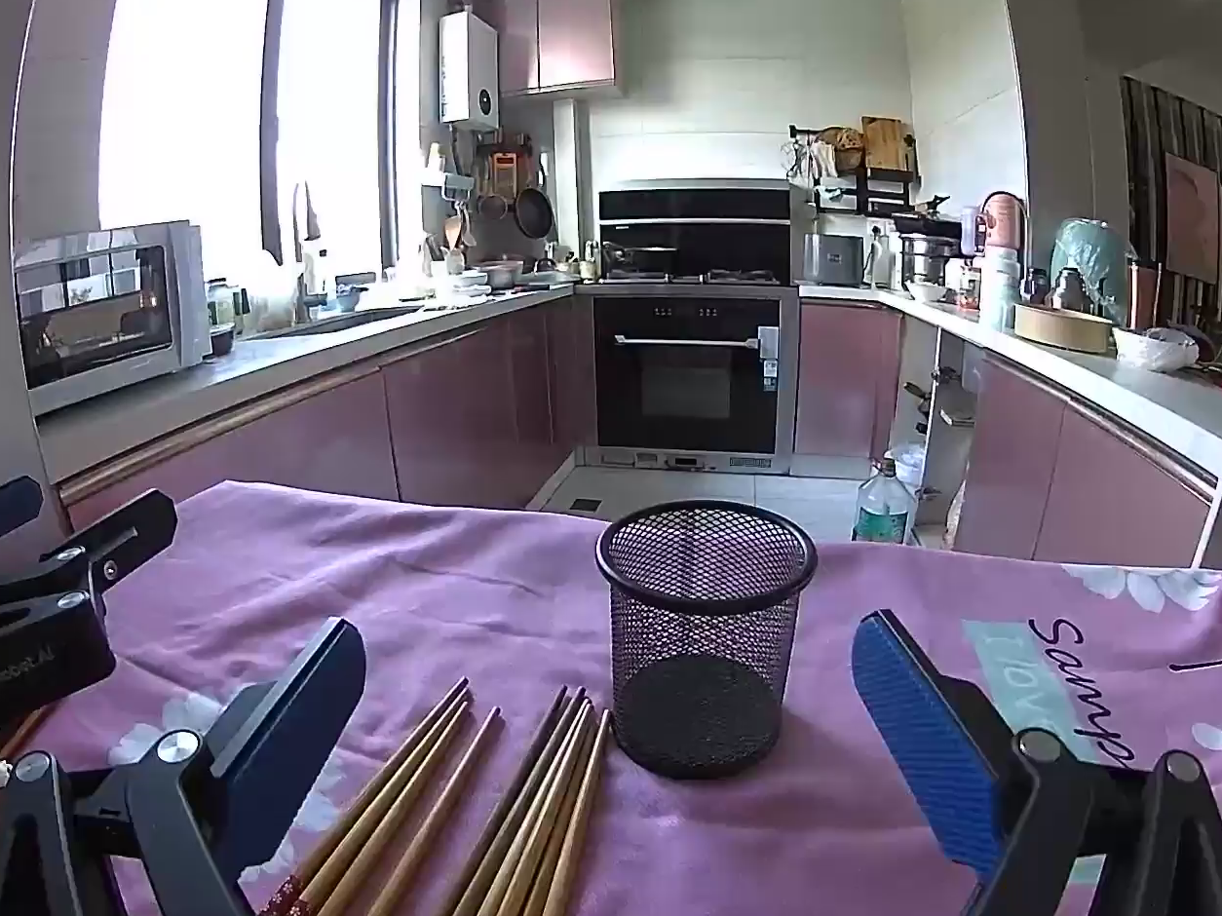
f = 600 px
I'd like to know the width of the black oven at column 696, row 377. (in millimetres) 809
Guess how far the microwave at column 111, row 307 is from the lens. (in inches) 25.1
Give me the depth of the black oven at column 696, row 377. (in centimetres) 239.2
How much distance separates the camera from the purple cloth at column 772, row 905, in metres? 0.163
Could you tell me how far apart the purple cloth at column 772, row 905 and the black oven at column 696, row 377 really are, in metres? 2.300
